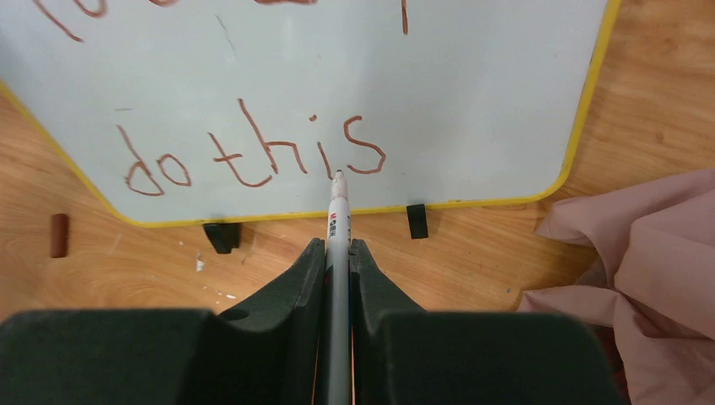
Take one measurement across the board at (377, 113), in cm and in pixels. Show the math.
Actual span ~ 34.8 cm
Opposite edges: (24, 113), (585, 113)
Span in the image = 585 - 24 = 561 px
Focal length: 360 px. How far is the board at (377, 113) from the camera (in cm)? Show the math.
Depth = focal length * actual span / span in the image = 360 * 34.8 / 561 = 22.3 cm
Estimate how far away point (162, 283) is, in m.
0.32
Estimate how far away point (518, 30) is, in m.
0.18
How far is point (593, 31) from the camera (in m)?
0.17
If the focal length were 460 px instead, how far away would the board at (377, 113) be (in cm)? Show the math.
Depth = focal length * actual span / span in the image = 460 * 34.8 / 561 = 28.5 cm
